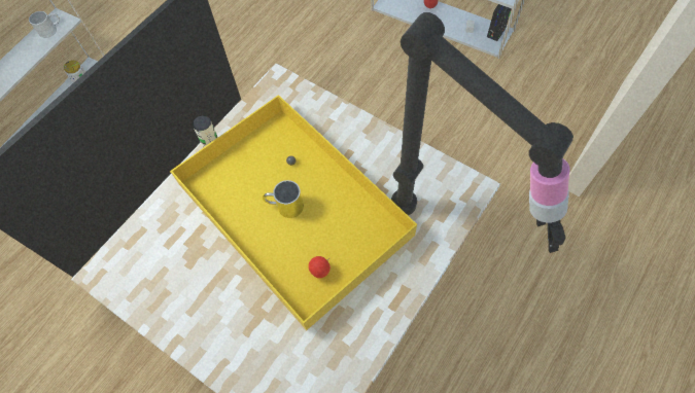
How far does the can at pixel x=204, y=130 lie from the point of view of this shot? I need it in centimetres.
=> 152 cm
How far does the spot at pixel x=500, y=128 lie from the point of view of this shot? I need it in centimetres.
=> 242 cm
How far does the mug at pixel x=286, y=194 lie from the point of view of this shot? I need it in centimetres.
=> 154 cm
How far does the spot at pixel x=357, y=212 lie from the point of view of this shot? I need it in centimetres.
=> 152 cm
How far does the spot at pixel x=292, y=283 lie from the point of view of this shot? I need it in centimetres.
=> 143 cm
